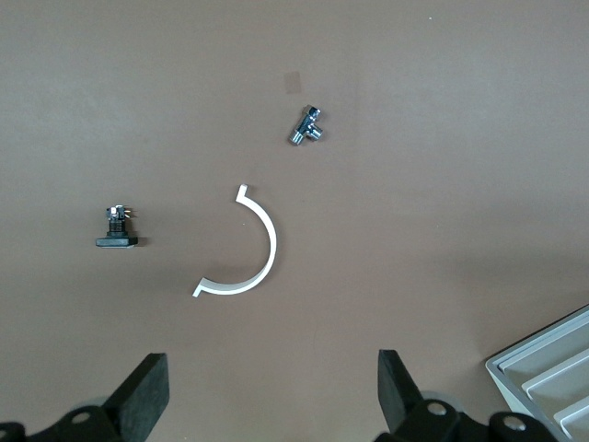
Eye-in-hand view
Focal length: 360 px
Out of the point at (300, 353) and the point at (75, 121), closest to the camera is the point at (75, 121).
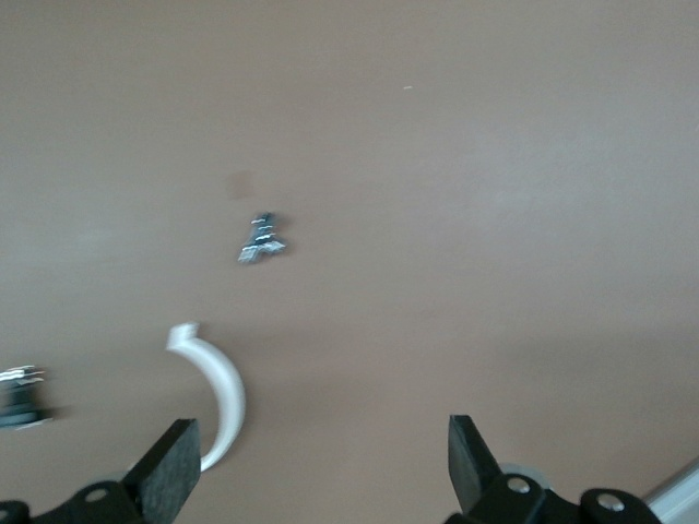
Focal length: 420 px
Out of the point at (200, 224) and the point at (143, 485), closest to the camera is the point at (143, 485).
